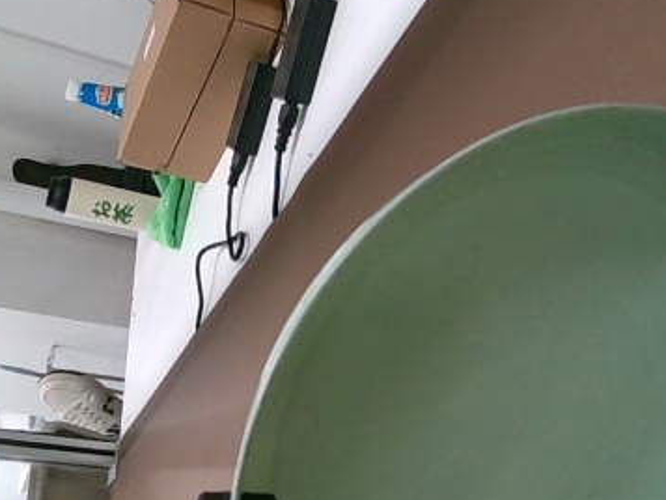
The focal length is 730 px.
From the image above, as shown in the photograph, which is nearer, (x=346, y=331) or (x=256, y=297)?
(x=346, y=331)

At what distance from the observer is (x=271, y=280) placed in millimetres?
696

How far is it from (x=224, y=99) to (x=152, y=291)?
1.435 ft

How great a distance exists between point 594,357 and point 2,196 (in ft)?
9.073

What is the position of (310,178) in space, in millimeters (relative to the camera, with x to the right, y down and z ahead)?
(-21, -65, 662)

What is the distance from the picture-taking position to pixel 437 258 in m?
0.167

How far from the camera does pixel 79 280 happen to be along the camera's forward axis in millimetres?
2668

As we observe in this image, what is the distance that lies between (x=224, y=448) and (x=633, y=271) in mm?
595

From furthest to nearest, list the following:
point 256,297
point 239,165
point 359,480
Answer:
point 239,165 → point 256,297 → point 359,480

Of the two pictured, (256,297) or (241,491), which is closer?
(241,491)

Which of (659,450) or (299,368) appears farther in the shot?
(659,450)

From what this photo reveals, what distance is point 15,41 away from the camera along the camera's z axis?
2.408m

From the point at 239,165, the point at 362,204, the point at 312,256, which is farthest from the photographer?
the point at 239,165

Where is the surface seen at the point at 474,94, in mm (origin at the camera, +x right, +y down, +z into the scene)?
(85, -94, 447)

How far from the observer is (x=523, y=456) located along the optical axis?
0.198 metres

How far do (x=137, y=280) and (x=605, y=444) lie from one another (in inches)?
48.66

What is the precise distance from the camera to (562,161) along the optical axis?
0.167 m

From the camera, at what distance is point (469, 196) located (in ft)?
0.533

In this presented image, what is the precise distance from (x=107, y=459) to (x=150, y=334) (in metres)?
0.230

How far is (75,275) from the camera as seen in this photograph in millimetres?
2670

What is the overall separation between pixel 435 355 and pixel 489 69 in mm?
298

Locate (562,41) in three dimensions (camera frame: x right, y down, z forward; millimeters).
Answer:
(117, -107, 383)

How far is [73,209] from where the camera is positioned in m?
1.196
